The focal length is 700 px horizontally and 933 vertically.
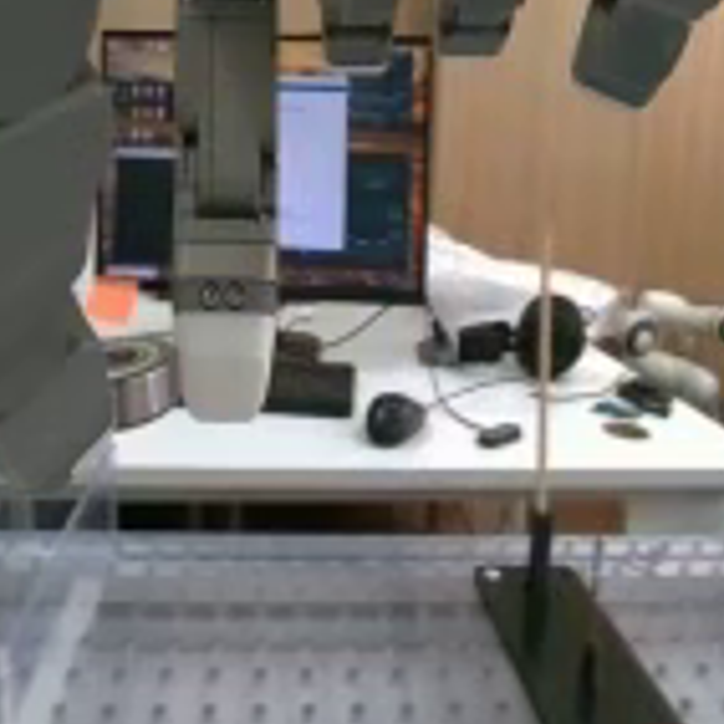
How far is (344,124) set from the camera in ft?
3.568

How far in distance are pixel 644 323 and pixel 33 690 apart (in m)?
2.569

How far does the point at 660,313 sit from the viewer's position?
2603mm

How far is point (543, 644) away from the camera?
0.401 metres

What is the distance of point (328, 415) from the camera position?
922 millimetres

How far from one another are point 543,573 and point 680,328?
2.463m

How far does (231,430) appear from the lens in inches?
33.60

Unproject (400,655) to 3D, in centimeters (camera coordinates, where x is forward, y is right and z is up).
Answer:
(39.5, 2.1, -12.2)

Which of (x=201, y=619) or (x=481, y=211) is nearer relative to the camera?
(x=201, y=619)

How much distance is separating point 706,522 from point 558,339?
31.4 centimetres

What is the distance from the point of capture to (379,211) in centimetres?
109.5

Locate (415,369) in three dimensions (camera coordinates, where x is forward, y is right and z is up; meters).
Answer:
(1.117, 0.083, -0.008)

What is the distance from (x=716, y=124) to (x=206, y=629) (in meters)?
2.848

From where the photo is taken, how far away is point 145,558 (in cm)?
45.8

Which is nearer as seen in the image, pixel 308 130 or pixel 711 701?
pixel 711 701

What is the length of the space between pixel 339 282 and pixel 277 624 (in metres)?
0.721

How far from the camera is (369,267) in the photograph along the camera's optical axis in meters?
1.098

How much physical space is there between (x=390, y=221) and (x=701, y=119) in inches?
82.81

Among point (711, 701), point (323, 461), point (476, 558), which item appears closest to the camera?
point (711, 701)

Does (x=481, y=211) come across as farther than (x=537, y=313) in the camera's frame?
Yes

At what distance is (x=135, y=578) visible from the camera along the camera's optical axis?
437 millimetres

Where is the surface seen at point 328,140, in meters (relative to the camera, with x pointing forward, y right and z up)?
(1.088, -0.053, 0.263)

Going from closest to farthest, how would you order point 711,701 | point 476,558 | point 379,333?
point 711,701, point 476,558, point 379,333
